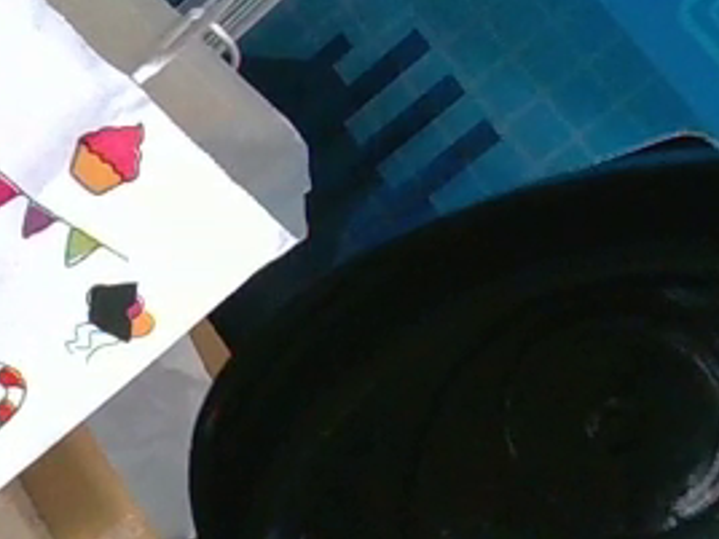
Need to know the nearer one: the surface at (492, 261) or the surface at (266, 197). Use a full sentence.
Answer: Out of the surface at (492, 261) and the surface at (266, 197), closest to the camera is the surface at (492, 261).
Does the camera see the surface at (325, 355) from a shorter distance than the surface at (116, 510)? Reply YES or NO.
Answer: YES
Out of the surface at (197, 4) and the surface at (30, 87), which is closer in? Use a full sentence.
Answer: Of the surface at (30, 87) and the surface at (197, 4), the one nearer the lens is the surface at (30, 87).
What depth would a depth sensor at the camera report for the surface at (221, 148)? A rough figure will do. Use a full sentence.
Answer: The surface at (221, 148) lies at roughly 367 millimetres from the camera.
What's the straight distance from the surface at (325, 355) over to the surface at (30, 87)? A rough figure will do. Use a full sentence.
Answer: A straight line from the surface at (325, 355) to the surface at (30, 87) would be 227 millimetres long.
